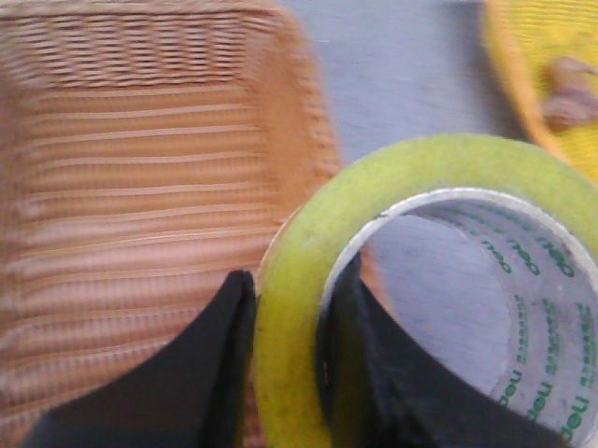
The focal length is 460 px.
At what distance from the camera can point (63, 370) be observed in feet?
0.867

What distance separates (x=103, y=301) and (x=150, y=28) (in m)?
0.196

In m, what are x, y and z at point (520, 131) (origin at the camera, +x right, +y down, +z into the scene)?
(0.203, -0.066, 0.424)

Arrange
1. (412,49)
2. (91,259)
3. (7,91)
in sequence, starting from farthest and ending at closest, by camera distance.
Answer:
(412,49) → (7,91) → (91,259)

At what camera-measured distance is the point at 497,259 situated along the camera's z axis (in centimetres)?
16.5

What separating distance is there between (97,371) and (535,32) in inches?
19.39

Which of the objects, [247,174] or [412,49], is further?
[412,49]

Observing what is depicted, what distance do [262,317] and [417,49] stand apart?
0.411 metres

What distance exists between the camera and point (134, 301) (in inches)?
11.35

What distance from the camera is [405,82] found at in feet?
1.422

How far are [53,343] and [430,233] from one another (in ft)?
0.877

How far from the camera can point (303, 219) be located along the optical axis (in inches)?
4.49

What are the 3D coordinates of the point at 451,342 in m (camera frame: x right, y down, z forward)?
(0.105, 0.096, 0.319)

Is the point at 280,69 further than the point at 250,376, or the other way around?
the point at 280,69

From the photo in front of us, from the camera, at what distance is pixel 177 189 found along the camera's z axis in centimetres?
33.1

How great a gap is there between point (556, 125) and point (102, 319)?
1.232 ft

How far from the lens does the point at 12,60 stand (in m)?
0.326

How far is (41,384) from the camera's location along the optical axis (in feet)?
0.850

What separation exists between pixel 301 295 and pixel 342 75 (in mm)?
346

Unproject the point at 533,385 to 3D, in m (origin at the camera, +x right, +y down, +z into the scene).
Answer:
(0.074, 0.058, 0.146)

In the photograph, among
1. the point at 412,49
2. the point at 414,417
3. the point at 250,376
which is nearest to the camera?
the point at 414,417

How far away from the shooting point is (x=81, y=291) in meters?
0.286

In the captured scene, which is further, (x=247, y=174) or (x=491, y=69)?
(x=491, y=69)
